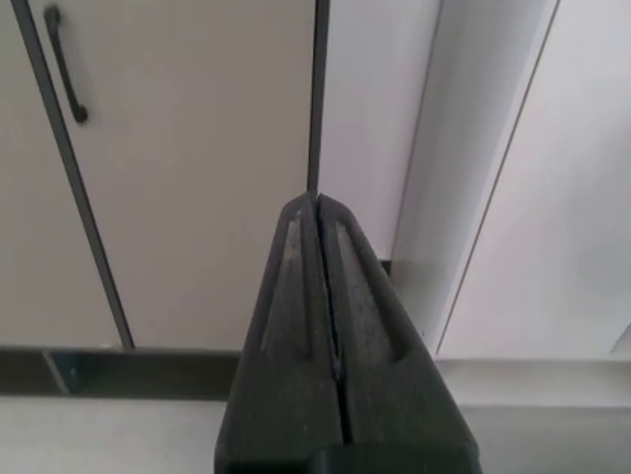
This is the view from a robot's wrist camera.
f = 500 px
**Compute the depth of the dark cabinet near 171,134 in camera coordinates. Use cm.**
38.2cm

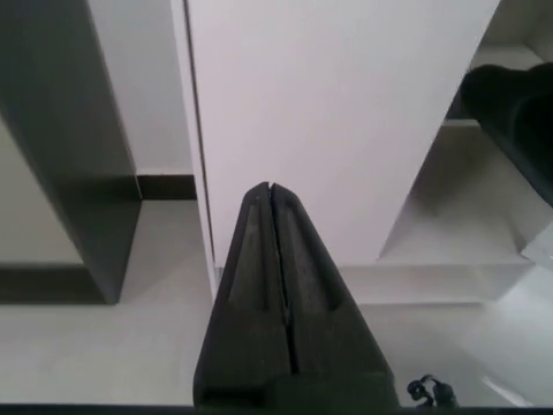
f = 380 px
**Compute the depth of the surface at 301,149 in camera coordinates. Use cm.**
33.3cm

